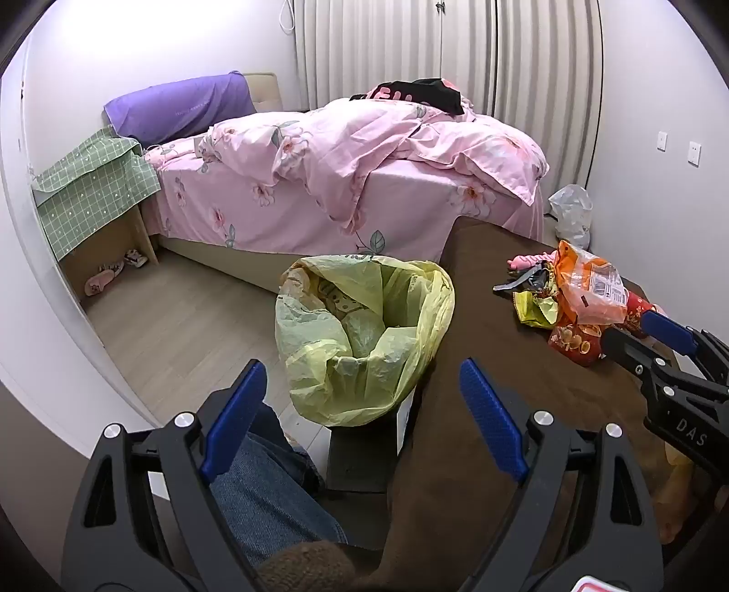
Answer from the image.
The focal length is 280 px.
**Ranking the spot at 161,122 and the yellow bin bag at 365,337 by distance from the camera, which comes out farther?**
The more distant is the spot at 161,122.

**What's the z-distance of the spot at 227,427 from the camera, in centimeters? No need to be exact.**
7 centimeters, roughly.

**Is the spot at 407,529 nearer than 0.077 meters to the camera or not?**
no

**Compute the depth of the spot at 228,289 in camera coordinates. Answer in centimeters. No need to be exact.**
Roughly 116 centimeters from the viewpoint.

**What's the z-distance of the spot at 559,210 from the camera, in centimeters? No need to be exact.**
About 147 centimeters.

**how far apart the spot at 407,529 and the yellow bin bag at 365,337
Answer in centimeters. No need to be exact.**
They're about 28 centimeters apart.

